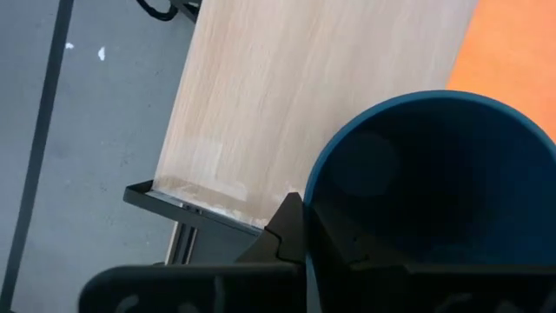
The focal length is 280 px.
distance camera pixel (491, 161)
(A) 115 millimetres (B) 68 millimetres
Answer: A
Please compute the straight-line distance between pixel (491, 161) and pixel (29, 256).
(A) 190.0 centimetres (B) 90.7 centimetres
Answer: A
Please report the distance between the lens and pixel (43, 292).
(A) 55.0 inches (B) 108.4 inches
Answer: A
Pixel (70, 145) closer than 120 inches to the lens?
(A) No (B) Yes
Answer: B
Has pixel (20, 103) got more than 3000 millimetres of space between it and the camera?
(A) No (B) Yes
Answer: A
